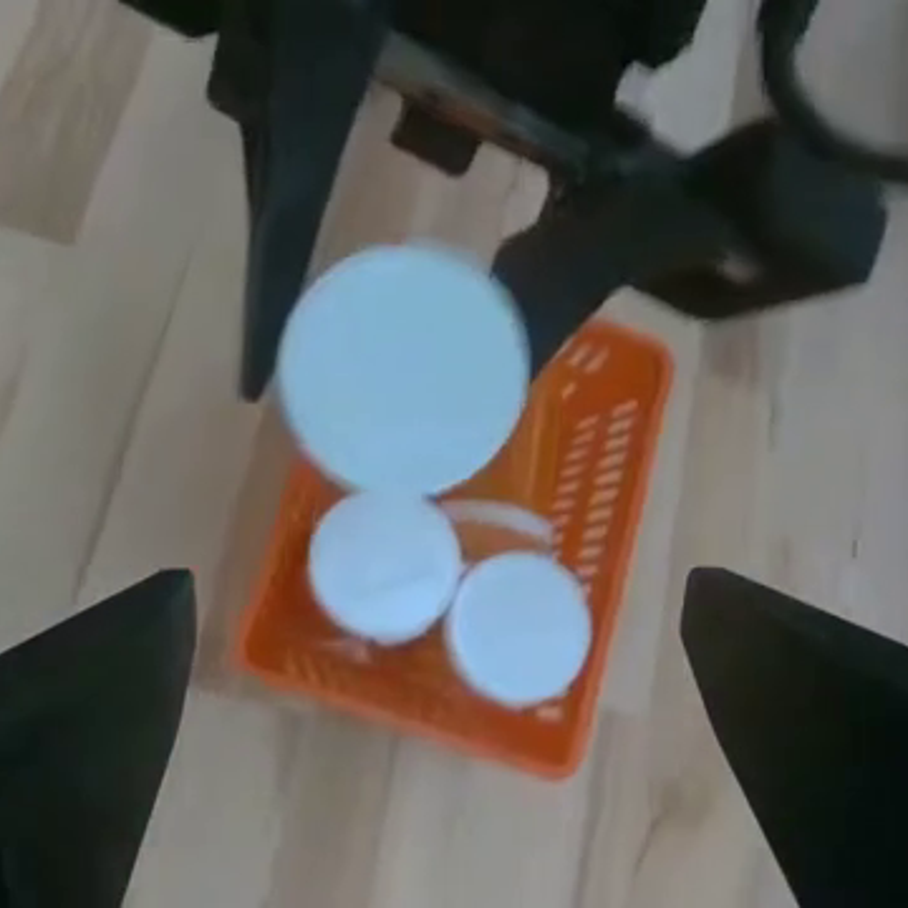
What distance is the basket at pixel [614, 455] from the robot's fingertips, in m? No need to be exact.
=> about 0.20 m
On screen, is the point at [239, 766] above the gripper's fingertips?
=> no
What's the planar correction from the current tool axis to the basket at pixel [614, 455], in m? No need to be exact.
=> 0.08 m to the right, 0.04 m down
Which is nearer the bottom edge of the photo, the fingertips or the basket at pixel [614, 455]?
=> the fingertips
